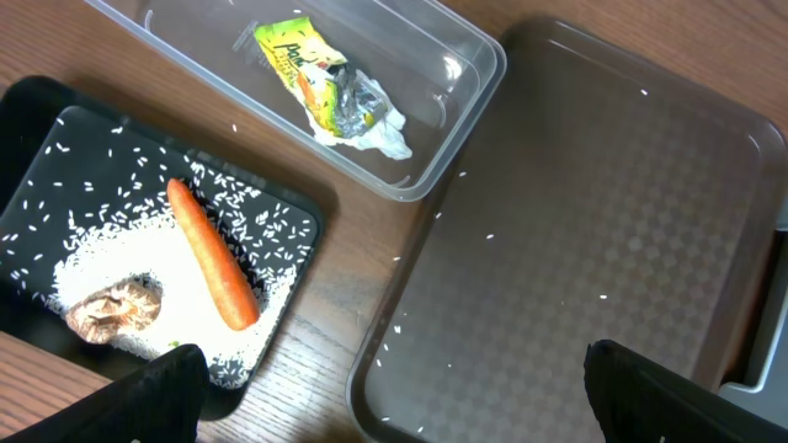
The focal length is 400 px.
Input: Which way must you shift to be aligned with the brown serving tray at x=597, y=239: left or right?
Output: right
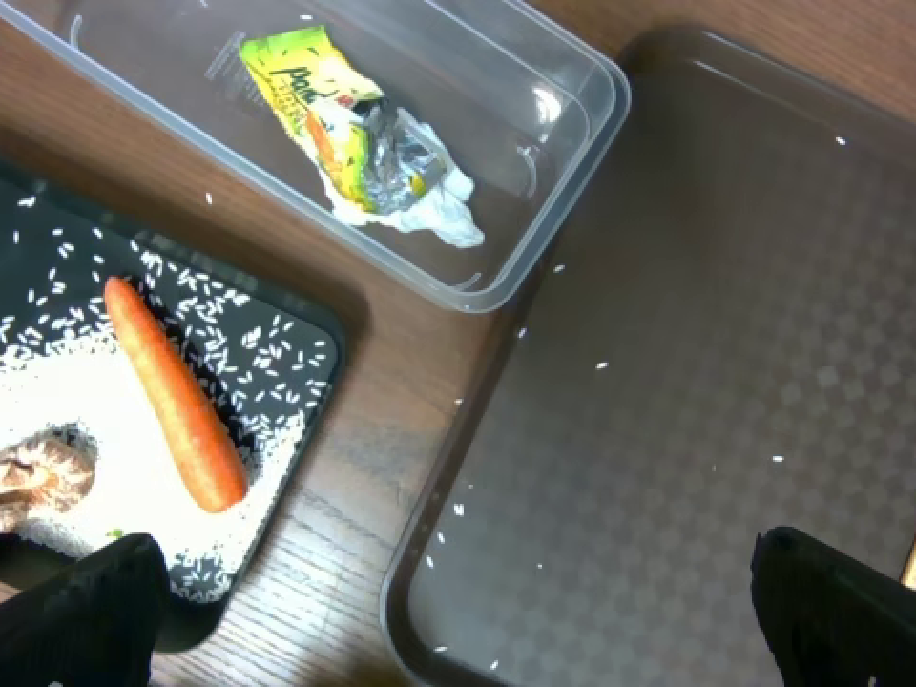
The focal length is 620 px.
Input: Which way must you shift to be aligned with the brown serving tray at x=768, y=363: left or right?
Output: right
